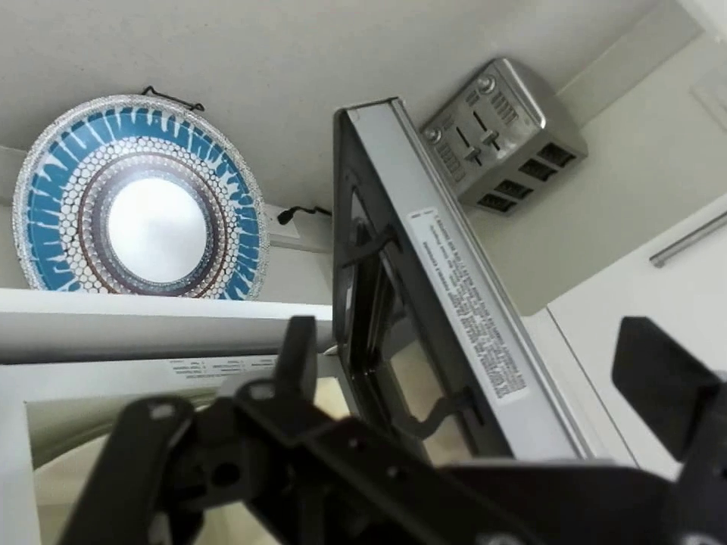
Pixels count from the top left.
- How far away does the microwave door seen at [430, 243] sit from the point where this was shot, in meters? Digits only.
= 0.266
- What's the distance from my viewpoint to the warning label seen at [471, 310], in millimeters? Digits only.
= 250
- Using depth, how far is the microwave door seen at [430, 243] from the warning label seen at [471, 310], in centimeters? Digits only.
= 3.9
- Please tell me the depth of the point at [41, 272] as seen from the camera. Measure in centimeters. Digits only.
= 74.6
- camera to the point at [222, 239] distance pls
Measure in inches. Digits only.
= 38.3
